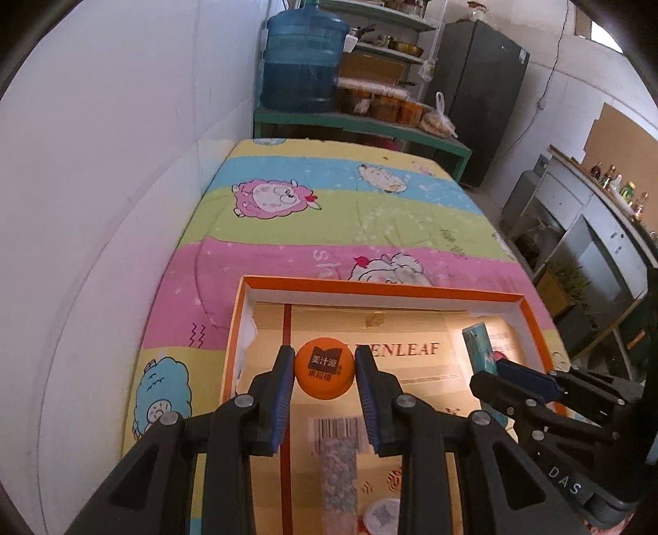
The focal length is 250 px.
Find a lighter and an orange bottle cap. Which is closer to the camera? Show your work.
Lighter: pixel (479, 348), depth ≈ 14.0 cm
Orange bottle cap: pixel (325, 371), depth ≈ 11.2 cm
Comparison: 11.2 < 14.0
Closer to the camera: orange bottle cap
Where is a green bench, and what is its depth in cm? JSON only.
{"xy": [358, 128], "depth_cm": 71.1}
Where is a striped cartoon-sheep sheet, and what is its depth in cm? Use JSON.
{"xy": [329, 214], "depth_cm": 31.4}
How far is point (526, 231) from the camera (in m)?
1.124
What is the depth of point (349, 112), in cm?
72.7
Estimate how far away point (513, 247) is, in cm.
119.8
